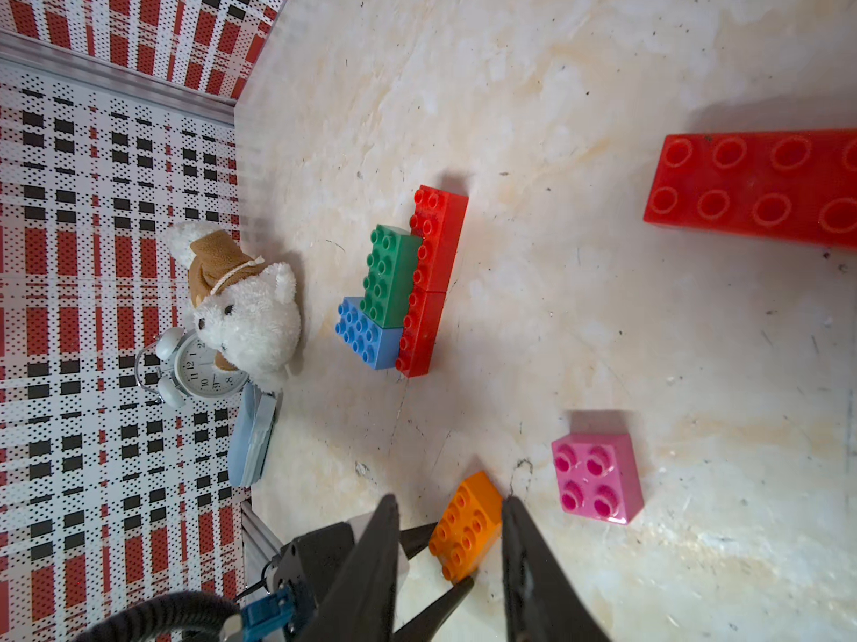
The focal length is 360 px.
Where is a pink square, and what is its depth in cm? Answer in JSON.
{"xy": [595, 477], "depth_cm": 16.3}
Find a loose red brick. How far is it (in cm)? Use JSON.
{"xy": [775, 186], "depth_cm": 12.0}
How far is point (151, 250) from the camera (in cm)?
66.0
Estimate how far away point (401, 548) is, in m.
0.234
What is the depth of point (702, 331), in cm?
15.1
